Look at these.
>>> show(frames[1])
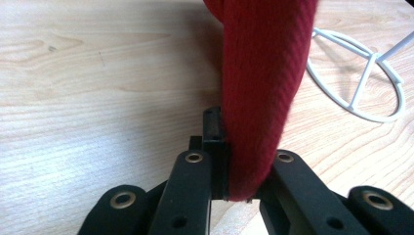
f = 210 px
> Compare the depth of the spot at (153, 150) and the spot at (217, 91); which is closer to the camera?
spot at (153, 150)
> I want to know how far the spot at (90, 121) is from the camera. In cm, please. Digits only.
13.4
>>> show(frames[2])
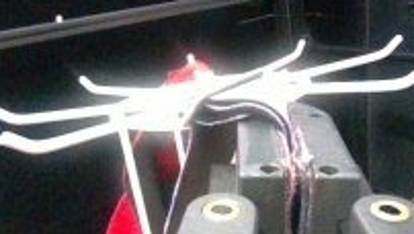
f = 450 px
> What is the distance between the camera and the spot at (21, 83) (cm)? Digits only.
118.1
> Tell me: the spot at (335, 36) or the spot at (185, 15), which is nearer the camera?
spot at (185, 15)
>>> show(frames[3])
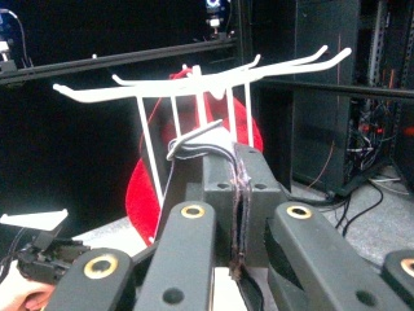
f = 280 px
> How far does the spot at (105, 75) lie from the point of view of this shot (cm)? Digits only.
117.5
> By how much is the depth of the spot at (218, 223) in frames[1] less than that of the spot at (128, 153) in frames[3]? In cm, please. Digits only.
119.9
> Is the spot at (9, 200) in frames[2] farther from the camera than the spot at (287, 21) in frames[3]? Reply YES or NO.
NO
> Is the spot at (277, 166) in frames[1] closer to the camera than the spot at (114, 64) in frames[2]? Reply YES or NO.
YES
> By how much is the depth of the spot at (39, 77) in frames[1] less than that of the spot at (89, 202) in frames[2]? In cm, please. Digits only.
119.2
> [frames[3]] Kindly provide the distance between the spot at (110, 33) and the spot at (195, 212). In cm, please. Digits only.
129.0
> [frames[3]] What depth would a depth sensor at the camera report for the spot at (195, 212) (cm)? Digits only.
7.4
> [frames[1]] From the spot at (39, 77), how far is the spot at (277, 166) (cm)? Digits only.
15.7
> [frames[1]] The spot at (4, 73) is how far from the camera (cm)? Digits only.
13.4
